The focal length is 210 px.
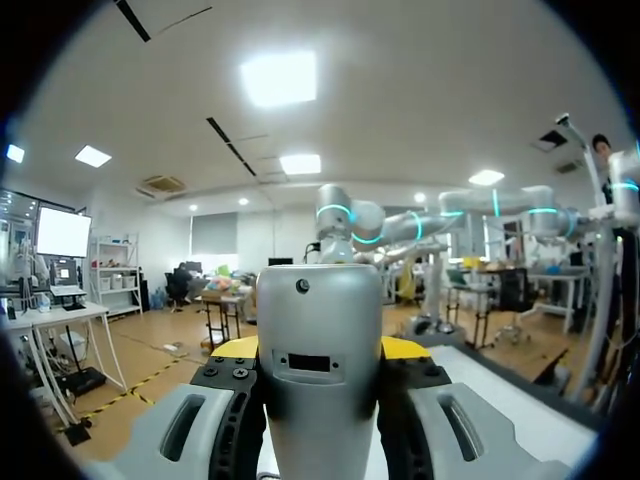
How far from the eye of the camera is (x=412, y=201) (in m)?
4.934

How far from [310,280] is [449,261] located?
19.194 feet

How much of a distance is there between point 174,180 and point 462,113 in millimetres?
4539

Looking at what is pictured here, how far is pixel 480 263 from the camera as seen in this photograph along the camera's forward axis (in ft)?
12.595

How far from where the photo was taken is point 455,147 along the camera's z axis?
2.466m

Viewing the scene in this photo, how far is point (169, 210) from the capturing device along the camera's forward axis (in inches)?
165.52

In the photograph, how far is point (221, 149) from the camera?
2450 millimetres

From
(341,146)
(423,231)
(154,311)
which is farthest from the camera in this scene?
(154,311)

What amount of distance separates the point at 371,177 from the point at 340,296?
4.079 meters

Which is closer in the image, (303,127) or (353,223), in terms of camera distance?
(353,223)

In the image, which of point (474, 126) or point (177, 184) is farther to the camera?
point (177, 184)

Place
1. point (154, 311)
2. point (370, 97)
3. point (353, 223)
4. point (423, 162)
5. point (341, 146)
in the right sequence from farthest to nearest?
point (154, 311) > point (423, 162) > point (341, 146) > point (370, 97) > point (353, 223)

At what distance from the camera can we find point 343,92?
1.647 m

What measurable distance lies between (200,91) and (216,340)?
9.026 ft

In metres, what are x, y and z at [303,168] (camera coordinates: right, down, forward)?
(-0.352, -1.301, 3.320)

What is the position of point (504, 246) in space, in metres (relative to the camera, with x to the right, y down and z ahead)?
(4.615, -0.021, 4.002)

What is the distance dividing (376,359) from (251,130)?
8.842ft

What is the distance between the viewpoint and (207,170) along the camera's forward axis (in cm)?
296.8

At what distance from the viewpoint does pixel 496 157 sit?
2.439 meters

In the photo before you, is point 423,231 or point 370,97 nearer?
point 423,231

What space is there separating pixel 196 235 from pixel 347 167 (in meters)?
4.044

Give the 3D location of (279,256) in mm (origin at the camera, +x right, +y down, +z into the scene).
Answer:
(-1060, 215, 4880)

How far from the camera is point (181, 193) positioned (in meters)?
3.711
